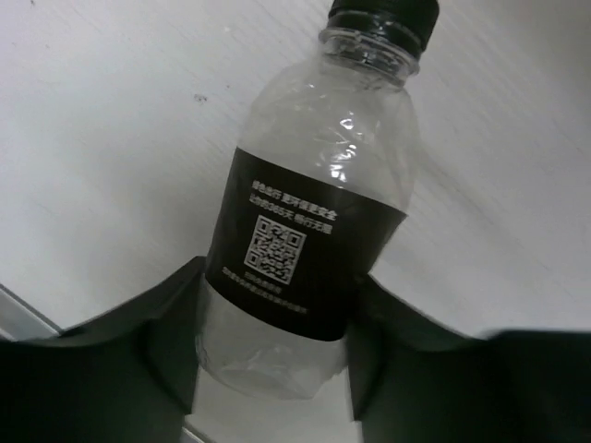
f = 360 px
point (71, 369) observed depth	53 mm
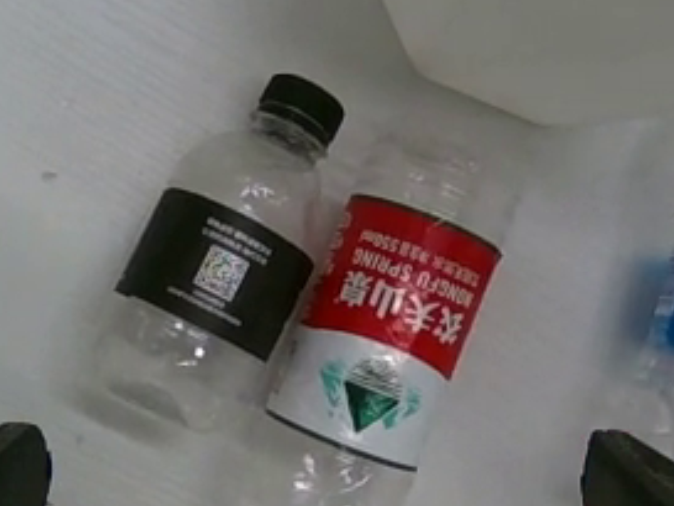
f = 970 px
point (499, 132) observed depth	420 mm
